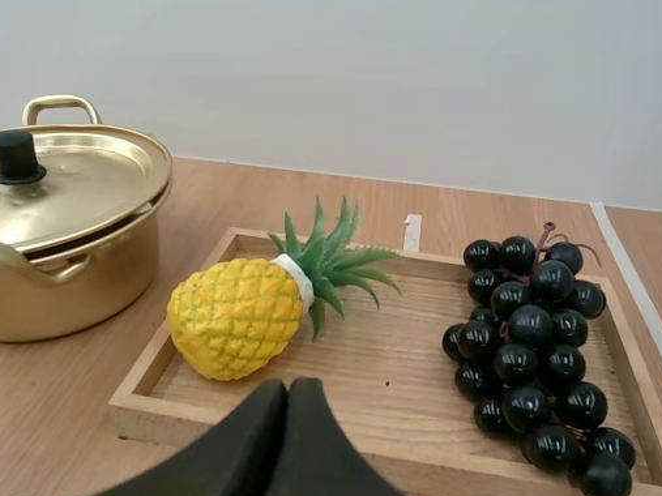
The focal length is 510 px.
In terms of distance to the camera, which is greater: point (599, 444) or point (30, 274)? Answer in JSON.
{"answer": "point (30, 274)"}
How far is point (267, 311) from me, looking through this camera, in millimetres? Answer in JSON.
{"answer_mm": 244}
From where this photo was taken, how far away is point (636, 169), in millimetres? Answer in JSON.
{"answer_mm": 431}
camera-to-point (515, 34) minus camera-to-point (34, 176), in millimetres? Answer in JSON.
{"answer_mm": 90}
